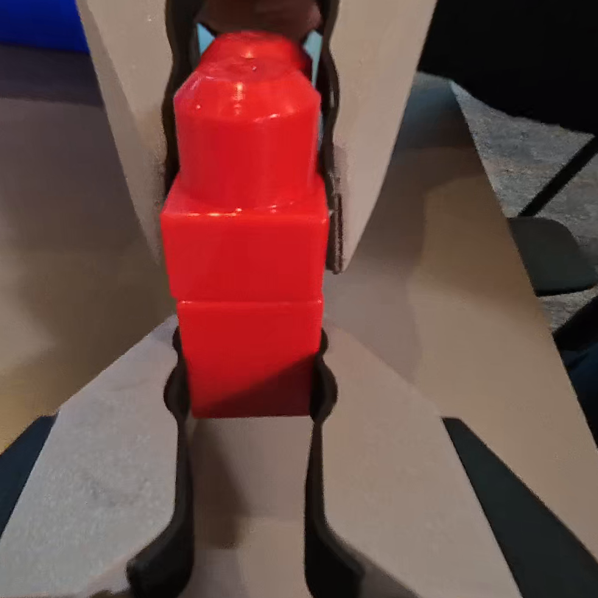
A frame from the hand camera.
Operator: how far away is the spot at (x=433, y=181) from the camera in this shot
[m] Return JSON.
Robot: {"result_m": 0.30}
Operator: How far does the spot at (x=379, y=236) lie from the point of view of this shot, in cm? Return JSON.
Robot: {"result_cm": 26}
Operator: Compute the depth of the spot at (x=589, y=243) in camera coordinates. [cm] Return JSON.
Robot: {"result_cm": 169}
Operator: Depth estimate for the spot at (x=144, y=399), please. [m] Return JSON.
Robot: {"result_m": 0.09}
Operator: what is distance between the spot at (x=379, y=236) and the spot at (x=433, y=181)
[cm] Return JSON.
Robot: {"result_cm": 6}
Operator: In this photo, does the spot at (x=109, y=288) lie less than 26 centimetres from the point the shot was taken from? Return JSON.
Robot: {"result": true}
